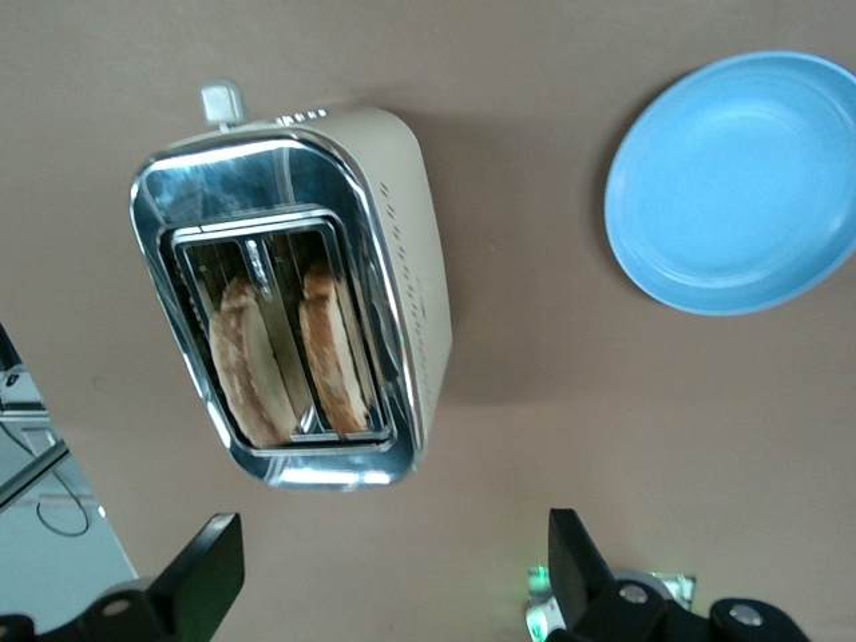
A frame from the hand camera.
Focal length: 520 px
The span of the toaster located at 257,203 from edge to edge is 207 mm.
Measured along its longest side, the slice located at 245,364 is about 99 mm.
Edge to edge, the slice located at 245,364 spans 34 mm.
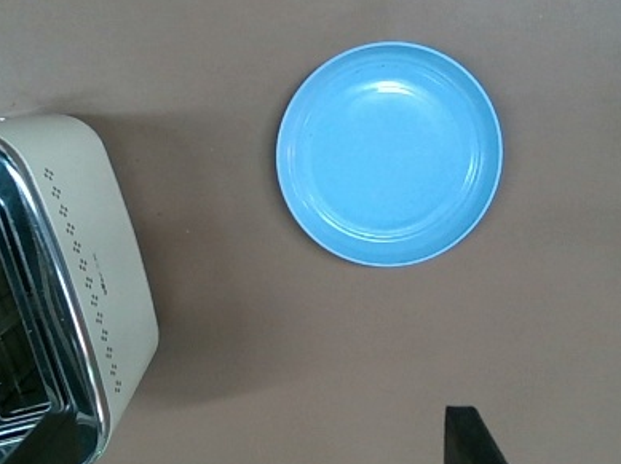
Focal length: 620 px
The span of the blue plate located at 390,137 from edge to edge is 200 mm.
